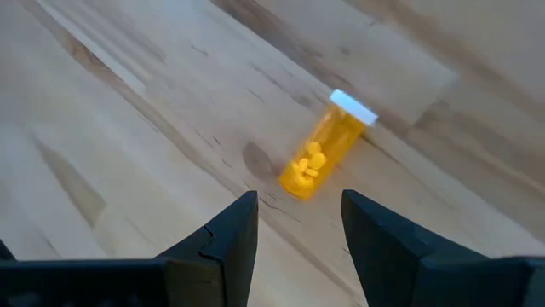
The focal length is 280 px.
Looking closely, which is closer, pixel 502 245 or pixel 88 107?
pixel 502 245

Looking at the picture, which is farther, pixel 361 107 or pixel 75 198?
pixel 75 198

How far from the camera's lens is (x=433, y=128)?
0.15 meters

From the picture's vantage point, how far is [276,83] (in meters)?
0.17

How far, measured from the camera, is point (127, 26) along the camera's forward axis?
0.691 feet

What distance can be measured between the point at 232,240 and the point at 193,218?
0.488ft

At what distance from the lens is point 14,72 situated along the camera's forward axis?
0.26 m

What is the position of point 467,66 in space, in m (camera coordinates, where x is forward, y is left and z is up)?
(0.141, -0.097, 0.045)

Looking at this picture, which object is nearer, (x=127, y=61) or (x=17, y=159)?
(x=127, y=61)

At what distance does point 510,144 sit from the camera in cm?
13.7

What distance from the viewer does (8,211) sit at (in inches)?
10.90

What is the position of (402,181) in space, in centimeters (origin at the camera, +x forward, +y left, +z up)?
(15.5, -7.0, -1.6)

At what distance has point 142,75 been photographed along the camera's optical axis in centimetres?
20.9

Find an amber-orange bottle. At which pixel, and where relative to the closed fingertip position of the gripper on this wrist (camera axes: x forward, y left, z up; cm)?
(318, 158), offset (5.3, -1.3, 1.6)

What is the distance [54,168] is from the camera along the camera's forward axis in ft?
0.82

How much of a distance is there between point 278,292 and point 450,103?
0.509 ft

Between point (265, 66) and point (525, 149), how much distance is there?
0.485 ft

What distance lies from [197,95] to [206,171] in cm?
5.5
